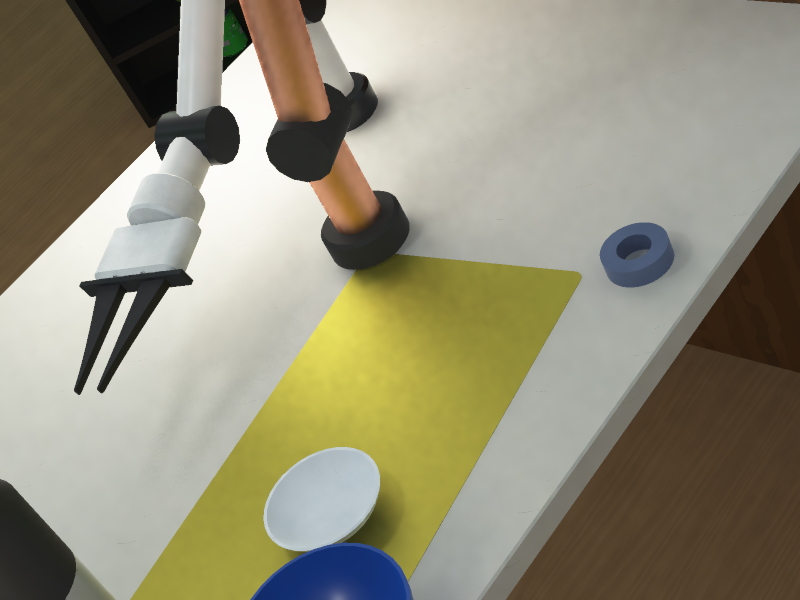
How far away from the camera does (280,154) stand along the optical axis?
1.353m

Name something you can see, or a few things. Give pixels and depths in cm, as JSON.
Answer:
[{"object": "bowl", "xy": [322, 499], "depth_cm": 122.7}]

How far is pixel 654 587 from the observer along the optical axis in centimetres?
179.6

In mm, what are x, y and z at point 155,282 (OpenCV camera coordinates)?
(-221, -16, 1307)

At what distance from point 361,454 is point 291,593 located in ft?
0.477

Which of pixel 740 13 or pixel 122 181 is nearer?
pixel 740 13

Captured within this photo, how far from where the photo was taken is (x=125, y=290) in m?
1.337

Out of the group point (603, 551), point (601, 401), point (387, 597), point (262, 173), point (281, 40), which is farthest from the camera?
point (603, 551)

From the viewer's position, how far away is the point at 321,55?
1577 millimetres

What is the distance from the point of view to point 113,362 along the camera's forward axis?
4.165 feet

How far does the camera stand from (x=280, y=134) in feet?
4.376

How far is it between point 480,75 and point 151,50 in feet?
5.816

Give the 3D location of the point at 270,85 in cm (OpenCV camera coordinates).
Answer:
(-11.7, -19.4, 131.2)

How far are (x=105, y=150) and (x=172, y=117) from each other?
1.799 meters

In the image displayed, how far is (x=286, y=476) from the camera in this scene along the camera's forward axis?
4.046 feet

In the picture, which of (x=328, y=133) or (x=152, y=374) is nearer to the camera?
(x=328, y=133)

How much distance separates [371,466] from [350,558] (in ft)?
0.368

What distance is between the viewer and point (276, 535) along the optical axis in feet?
3.916
